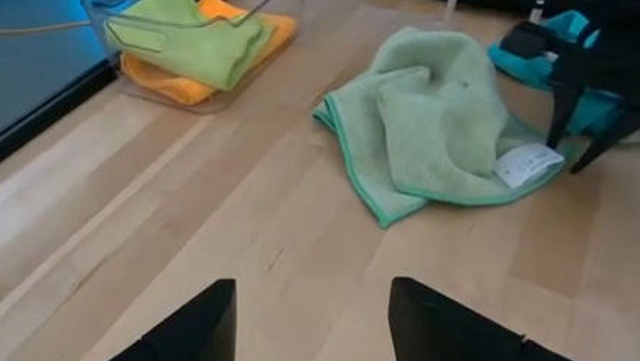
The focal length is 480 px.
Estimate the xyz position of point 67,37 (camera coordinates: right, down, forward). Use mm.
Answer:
(-1368, -776, 2518)

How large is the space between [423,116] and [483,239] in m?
0.120

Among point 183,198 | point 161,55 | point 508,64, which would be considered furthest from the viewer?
point 508,64

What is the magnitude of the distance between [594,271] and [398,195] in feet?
0.508

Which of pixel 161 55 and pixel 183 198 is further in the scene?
pixel 161 55

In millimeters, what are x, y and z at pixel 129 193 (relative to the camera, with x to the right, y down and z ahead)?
(-177, 12, 430)

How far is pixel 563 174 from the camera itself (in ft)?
1.497

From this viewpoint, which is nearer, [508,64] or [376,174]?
[376,174]

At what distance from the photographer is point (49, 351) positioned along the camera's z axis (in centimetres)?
31.3

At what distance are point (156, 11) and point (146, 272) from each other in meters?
0.339

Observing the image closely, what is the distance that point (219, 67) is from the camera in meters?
0.513

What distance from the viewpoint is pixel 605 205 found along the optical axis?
0.427m

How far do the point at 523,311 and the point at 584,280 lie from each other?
5.8 centimetres

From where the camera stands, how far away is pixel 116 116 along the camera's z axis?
1.702ft

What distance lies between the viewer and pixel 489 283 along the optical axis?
1.203ft

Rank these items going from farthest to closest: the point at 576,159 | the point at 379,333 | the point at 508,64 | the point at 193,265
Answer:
1. the point at 508,64
2. the point at 576,159
3. the point at 193,265
4. the point at 379,333

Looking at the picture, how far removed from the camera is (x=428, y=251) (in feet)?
1.273

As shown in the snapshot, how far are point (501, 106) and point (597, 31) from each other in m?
0.087

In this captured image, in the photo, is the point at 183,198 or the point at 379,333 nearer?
the point at 379,333

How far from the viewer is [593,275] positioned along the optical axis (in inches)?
14.71

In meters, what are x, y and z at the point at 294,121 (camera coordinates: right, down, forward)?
(-0.028, -0.061, 0.512)

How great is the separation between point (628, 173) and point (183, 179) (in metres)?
0.400

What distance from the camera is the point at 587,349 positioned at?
0.329 metres
